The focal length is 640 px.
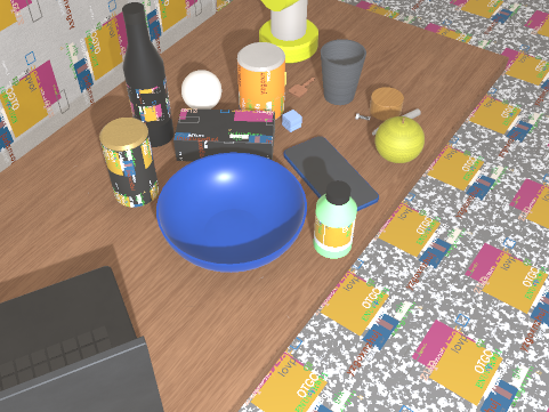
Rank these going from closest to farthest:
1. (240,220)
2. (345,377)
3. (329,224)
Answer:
(329,224)
(240,220)
(345,377)

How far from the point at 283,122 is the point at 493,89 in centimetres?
125.9

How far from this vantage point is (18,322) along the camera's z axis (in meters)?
0.78

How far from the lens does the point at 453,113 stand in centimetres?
105.3

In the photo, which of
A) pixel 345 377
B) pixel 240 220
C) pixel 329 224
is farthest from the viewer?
pixel 345 377

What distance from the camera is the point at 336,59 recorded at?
1.06 metres

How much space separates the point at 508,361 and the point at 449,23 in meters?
1.31

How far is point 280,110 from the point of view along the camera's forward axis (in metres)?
1.03

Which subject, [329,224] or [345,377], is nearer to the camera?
[329,224]

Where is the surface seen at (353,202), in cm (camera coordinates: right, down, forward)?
(9.8, -0.4, 81.3)

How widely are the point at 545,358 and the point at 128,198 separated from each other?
102.8cm

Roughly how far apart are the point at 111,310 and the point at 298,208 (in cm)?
28.0

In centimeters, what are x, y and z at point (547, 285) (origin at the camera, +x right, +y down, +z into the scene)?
(64.2, 18.8, 158.1)

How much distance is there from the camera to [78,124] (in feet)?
3.40

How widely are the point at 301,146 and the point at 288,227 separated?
0.17 metres

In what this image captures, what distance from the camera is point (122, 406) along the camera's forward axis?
63.7 centimetres

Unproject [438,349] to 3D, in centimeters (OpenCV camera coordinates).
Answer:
(36.2, 31.8, 146.5)

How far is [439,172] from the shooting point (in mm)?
1826

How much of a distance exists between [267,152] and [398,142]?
0.19 meters

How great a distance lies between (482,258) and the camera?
163.2 cm

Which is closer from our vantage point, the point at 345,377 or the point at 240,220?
the point at 240,220

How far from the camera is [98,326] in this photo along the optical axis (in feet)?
2.54
